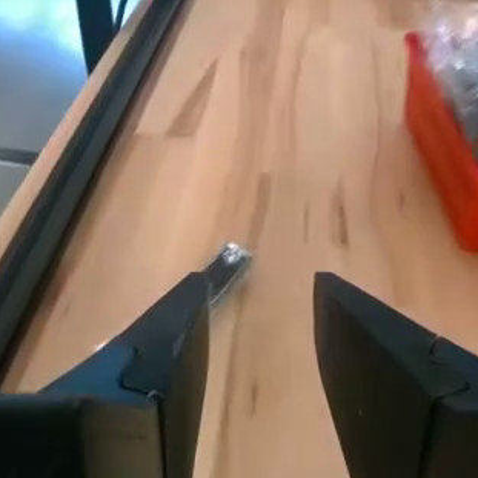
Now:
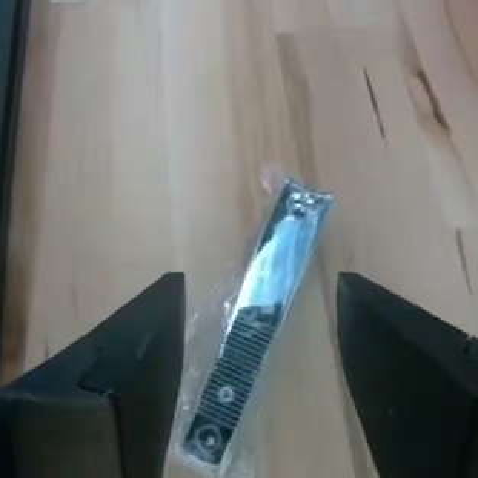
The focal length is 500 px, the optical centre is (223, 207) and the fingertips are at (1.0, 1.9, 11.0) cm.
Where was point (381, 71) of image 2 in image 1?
[317, 205]
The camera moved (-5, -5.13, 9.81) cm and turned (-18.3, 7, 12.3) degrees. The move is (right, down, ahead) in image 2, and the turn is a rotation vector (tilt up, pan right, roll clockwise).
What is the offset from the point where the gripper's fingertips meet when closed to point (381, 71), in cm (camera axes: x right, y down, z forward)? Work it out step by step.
Same point in image 1: (317, 205)
Lens distortion: small
With the camera's turn undone = (317, 205) rotated by (18.3, -7, -12.3) degrees = (238, 27)
Shift in x = 238 - 381 = -143 px
Pixels from centre = 238 - 223 = 15 px
Depth = (focal length × move right - pixels from centre × move ahead) / shift = (500 × (-5) - 15 × 9.81) / (-143) = (-2500 - 147.15) / (-143) = -2647.15 / (-143) = 18.5 cm
Right of the camera = (x - centre x) × depth / focal length = (381 - 223) × 18.5 / 500 = 5.8 cm
Down from the camera = (y - centre y) × depth / focal length = (71 - 207) × 18.5 / 500 = -5.0 cm
From the fingertips = (right, down, depth) - fingertips = (5.8, -5.0, 18.5) - (1.0, 1.9, 11.0) = (4.8, -6.9, 7.5) cm
If I closed now, would that point be between the fingertips? no
